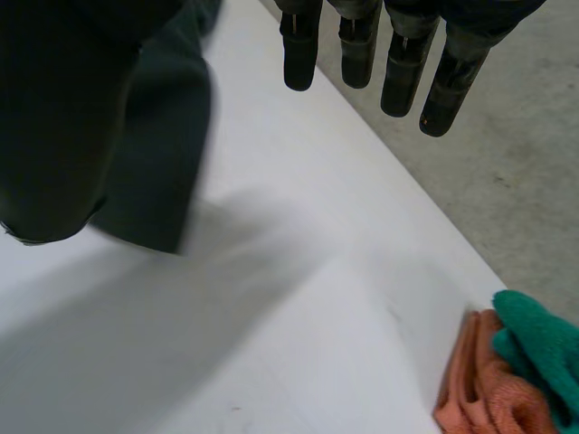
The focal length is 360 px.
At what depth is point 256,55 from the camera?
518 millimetres

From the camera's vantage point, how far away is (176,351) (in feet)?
0.610

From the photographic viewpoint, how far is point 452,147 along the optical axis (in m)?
0.627

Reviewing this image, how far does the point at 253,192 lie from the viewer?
31.2 cm

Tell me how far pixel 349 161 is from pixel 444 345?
0.260 meters

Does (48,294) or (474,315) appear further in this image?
(474,315)

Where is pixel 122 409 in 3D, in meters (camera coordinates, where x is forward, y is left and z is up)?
(0.155, 0.072, -0.086)

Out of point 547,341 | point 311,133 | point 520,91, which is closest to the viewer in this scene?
point 547,341

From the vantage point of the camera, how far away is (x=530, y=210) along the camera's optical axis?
1.938 feet

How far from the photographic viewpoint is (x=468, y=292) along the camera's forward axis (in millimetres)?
492

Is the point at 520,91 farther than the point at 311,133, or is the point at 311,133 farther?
the point at 520,91

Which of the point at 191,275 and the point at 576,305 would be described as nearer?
the point at 191,275

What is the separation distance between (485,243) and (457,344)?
33.4 cm

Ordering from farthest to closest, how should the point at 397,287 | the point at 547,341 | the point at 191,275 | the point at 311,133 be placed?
the point at 311,133 > the point at 397,287 > the point at 547,341 > the point at 191,275

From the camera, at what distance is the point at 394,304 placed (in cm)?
34.9

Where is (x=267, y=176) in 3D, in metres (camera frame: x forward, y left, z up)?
(0.341, 0.018, 0.036)

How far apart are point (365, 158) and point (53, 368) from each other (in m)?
0.488

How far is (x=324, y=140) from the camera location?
48.5cm

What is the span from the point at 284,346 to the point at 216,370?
0.176 ft

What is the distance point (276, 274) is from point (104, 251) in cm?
12.1

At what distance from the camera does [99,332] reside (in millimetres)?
168

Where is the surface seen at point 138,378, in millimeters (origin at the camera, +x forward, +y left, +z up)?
(167, 70, -78)

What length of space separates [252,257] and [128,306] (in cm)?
9.9
